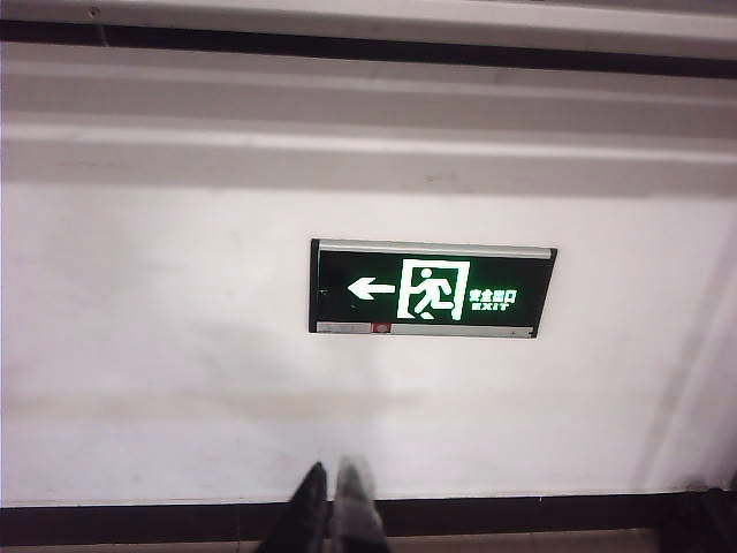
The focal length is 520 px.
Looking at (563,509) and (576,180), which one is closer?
(576,180)

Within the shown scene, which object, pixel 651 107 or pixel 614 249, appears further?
pixel 614 249

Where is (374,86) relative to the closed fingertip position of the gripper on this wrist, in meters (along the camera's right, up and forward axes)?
(0.008, 0.262, 0.492)

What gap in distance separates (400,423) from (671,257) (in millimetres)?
498

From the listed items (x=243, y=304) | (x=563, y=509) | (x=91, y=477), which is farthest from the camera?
(x=563, y=509)

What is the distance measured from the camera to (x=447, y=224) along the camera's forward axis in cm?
69.6

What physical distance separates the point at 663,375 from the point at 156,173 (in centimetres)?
84.3

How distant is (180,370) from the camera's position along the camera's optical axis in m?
0.80

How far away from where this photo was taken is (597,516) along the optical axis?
3.602 ft

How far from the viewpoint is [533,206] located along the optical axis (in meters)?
0.69

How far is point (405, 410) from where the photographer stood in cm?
88.8

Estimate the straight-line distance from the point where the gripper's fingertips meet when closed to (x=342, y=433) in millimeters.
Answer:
831

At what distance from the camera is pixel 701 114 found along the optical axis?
0.65 meters

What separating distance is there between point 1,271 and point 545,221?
714mm

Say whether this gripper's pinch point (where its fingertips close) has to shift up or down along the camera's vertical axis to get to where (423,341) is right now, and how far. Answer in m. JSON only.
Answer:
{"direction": "down", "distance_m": 0.056}

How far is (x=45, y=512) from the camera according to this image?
3.200 feet

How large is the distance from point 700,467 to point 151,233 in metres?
1.09

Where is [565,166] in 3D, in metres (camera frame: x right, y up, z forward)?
(0.241, 0.139, 0.667)

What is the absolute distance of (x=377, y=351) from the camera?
0.81 meters

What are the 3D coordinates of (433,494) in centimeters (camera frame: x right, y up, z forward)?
(11.2, -42.8, 102.8)

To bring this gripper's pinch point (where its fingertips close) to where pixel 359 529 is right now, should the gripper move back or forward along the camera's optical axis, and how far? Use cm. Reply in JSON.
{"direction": "back", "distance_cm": 3.0}

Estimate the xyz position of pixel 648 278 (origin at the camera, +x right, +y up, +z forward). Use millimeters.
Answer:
(398, -3, 769)

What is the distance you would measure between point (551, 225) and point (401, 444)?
0.47 metres

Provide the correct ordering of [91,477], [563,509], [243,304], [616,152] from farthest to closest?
[563,509], [91,477], [243,304], [616,152]

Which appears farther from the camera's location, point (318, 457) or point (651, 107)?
point (318, 457)

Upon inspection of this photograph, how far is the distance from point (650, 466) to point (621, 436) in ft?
0.41

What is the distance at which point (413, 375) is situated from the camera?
0.84 meters
